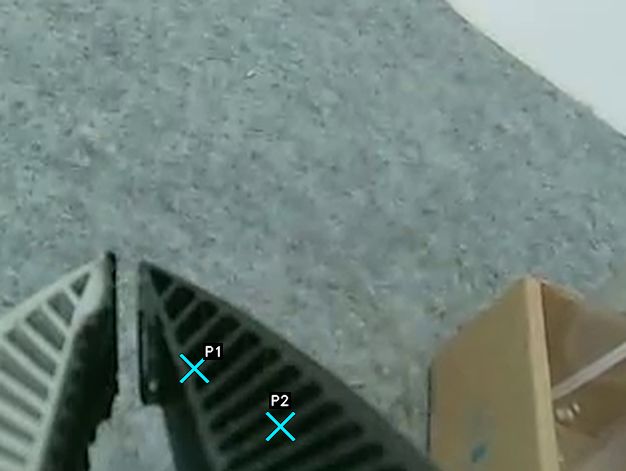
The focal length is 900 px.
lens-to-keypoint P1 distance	10.9 centimeters
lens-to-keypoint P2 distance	9.8 centimeters
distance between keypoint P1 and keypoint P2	1.6 centimeters
